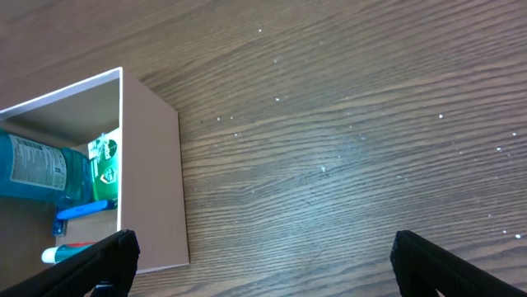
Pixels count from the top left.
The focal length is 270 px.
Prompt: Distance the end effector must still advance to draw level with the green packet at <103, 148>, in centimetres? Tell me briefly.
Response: 22.1 cm ahead.

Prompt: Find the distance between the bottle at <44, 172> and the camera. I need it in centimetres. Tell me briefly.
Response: 28.8 cm from the camera.

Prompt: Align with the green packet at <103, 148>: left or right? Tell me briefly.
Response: The answer is left.

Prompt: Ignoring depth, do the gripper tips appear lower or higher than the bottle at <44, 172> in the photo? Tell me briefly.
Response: The gripper tips are lower in the photo.

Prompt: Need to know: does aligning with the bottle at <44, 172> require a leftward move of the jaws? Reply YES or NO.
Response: YES

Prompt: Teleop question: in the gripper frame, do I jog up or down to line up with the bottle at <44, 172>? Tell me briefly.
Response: Shift down.

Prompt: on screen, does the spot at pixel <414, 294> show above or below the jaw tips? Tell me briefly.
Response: In the photo, the spot at pixel <414, 294> is below the jaw tips.

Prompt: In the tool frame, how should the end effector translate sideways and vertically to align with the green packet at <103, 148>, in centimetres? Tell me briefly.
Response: The gripper should go 19.4 cm left and 6.4 cm down.

